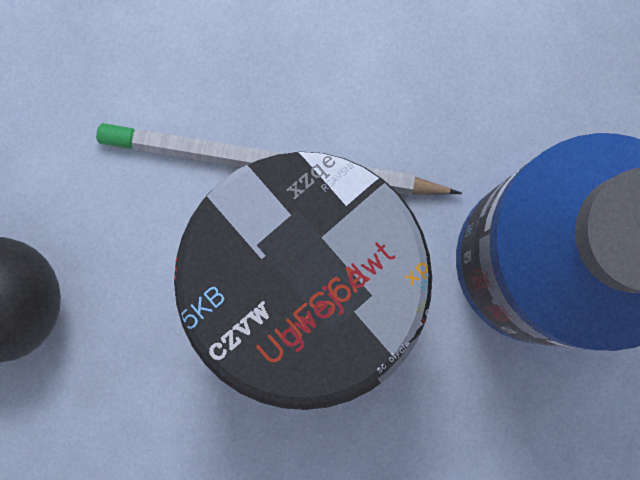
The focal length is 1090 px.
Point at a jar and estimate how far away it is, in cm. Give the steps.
Location: (303, 280)
Edge pixels: (196, 209), (409, 351)
Span in pixels = sqrt((409 - 196)^2 + (351 - 209)^2) = 256 px
Physical span ≈ 6.9 cm
Distance from the camera = focal length * physical span / span in pixels = 1090 * 6.9 / 256 = 29.4 cm
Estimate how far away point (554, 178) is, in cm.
29.0
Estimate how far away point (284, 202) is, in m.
0.293
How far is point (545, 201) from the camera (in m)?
0.287
